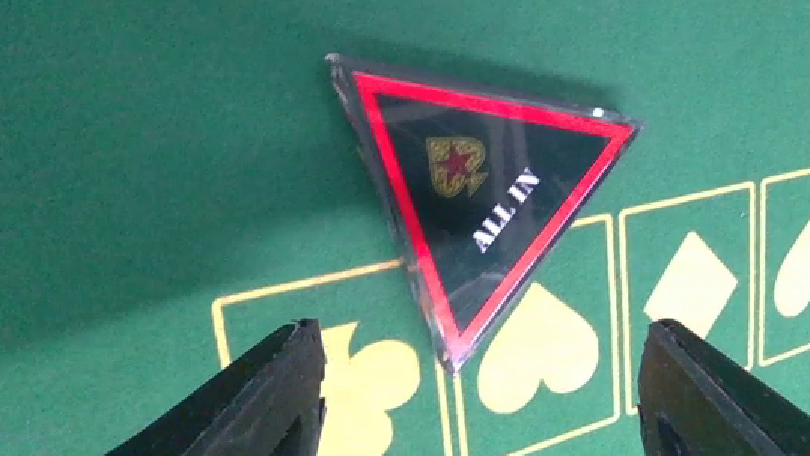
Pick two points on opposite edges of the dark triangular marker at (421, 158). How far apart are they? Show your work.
Physical size ≈ 5.2 cm
Edges: (342, 101), (548, 250)
Size in pixels = sqrt((548 - 342)^2 + (250 - 101)^2) = 254 px
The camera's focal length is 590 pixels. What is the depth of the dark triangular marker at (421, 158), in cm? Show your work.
Distance from the camera = focal length * physical size / size in pixels = 590 * 5.2 / 254 = 12.1 cm
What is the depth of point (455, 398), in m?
0.132
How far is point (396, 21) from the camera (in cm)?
11.5
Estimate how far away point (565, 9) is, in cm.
12.8
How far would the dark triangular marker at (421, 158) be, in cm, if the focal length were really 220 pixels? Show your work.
Distance from the camera = focal length * physical size / size in pixels = 220 * 5.2 / 254 = 4.5 cm
